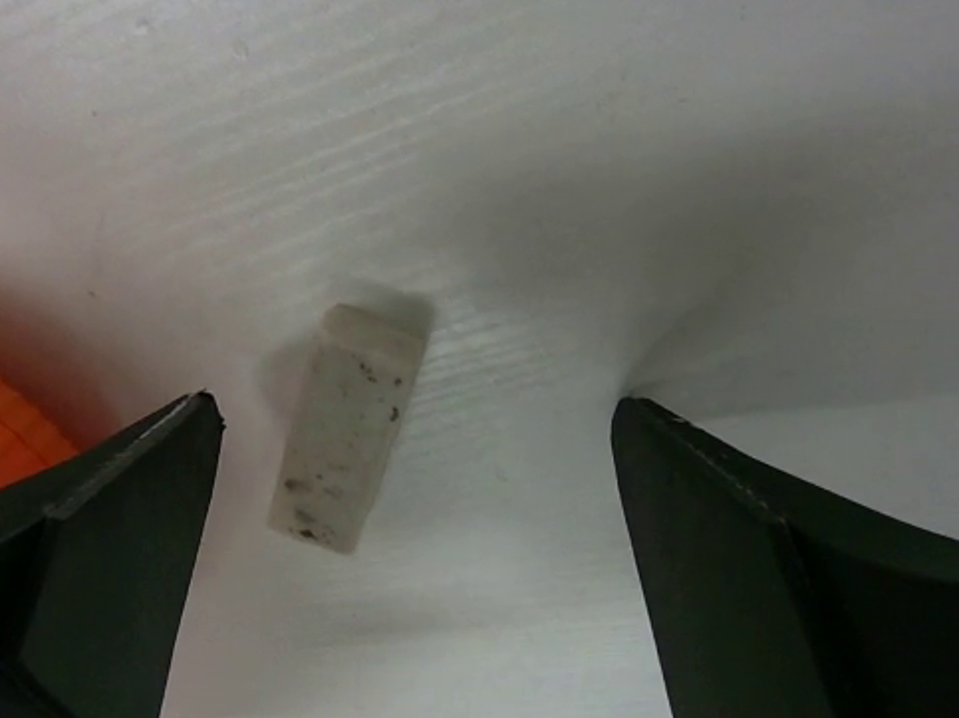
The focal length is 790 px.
- What's the sideways correction so the jaws line up with the pale grey eraser at pixel <364, 367> in metres? Answer in a sentence.
- The side-to-side move that centers the gripper on the pale grey eraser at pixel <364, 367> is 0.009 metres left.
